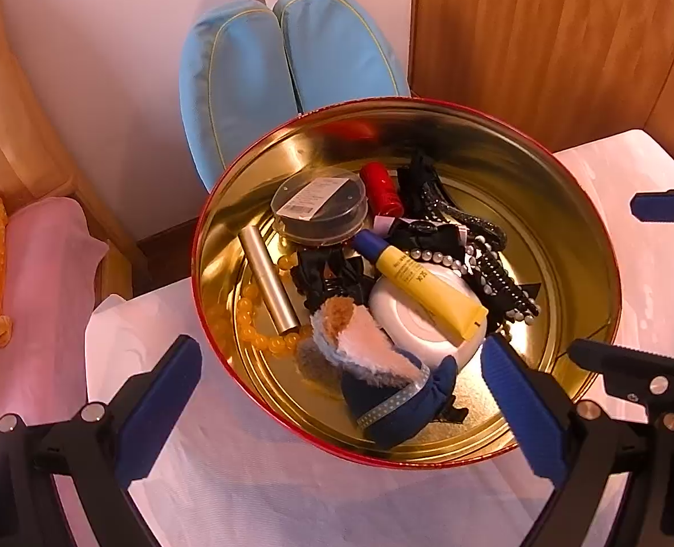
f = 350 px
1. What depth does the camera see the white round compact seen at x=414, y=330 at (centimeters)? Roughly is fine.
I'd say 21 cm.
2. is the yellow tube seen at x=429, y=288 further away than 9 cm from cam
Yes.
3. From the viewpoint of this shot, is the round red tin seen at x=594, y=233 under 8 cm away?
No.
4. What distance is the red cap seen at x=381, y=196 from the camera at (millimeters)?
Looks like 279 mm.
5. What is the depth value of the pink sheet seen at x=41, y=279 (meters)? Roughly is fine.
About 0.55 m.
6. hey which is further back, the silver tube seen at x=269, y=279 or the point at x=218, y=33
I'd go with the point at x=218, y=33.
